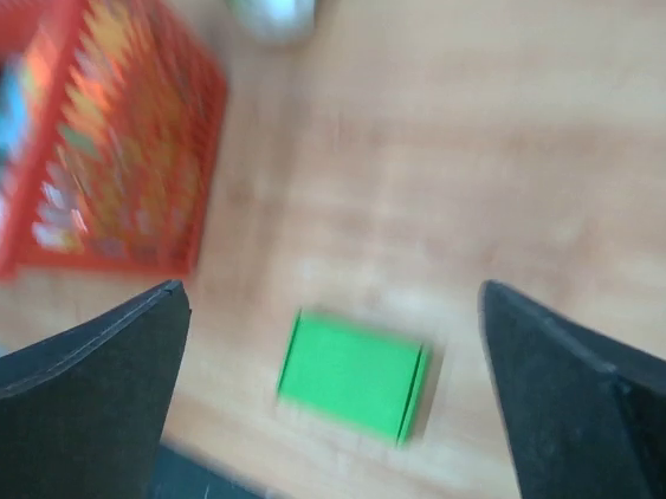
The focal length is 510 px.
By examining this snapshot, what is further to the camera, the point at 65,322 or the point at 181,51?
the point at 65,322

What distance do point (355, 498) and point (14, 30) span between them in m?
0.645

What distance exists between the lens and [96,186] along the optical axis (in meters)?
0.423

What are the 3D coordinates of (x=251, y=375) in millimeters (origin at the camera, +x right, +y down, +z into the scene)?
(-82, 126, 513)

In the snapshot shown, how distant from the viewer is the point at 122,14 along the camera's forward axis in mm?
431

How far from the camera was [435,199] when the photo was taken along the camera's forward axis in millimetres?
464

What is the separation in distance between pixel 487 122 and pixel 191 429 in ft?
1.393

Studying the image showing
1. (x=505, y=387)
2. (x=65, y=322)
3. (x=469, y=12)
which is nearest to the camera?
(x=505, y=387)

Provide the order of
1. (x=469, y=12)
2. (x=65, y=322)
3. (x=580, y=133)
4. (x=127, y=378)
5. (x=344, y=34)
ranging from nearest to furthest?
(x=127, y=378)
(x=580, y=133)
(x=469, y=12)
(x=344, y=34)
(x=65, y=322)

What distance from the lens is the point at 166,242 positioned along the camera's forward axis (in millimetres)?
513

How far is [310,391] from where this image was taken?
451mm

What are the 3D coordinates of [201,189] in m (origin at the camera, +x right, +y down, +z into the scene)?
(-0.146, -0.067, 0.563)

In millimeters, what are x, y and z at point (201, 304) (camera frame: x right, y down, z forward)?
(-143, 60, 557)

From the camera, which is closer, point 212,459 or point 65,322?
point 212,459

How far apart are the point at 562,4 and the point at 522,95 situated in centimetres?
9.1

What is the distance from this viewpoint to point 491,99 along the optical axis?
45.9cm

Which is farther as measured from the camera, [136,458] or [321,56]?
[321,56]

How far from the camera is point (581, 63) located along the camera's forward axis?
16.93 inches

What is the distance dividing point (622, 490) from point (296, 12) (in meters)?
0.550

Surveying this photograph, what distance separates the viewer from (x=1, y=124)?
24.29 inches

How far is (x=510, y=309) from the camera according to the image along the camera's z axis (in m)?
0.123

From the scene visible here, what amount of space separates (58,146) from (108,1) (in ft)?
0.439

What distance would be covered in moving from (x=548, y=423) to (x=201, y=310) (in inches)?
19.34
